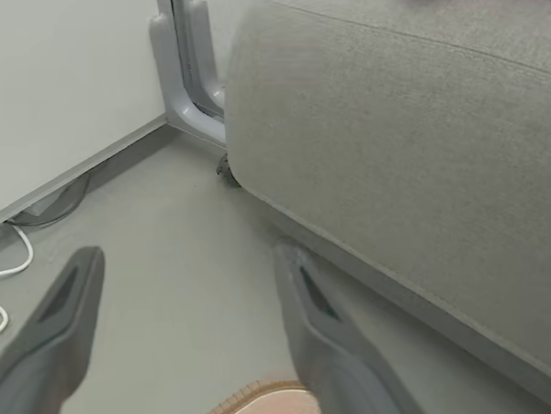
Pixel (224,170) farther than pixel (421,384) by, in centimetres? Roughly is fine. Number only. 24
Depth comparison between pixel (229,407) and pixel (164,409): which is farther? pixel (164,409)
Tell me: pixel (400,410) or pixel (422,207), which is nearer the camera? pixel (400,410)
depth from camera for pixel (547,40)
I need it in centimetres. Roughly is fine. Number only. 32
How far is pixel (421,384) to pixel (547,40), in centimetres? Roughly is fine. Number only. 35
Measure how far pixel (400,410) and pixel (422,207) are from each other. I need it in centimetres. Roughly is fine. Number only. 34
